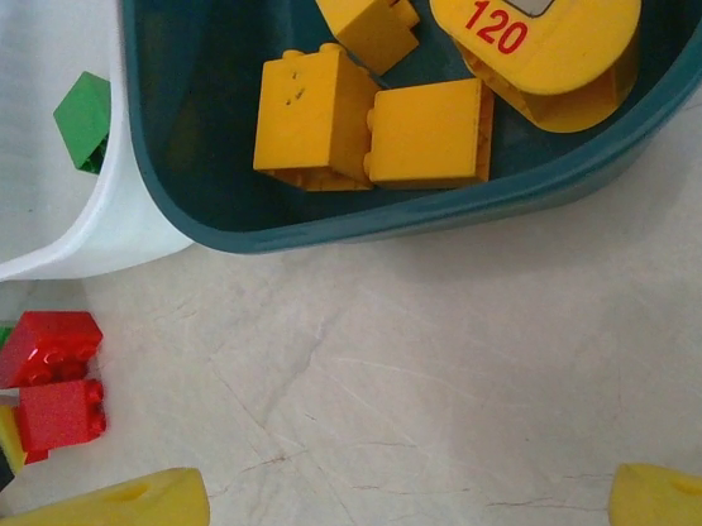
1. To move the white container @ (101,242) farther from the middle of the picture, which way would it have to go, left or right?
left
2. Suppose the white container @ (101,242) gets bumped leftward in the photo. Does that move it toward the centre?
no
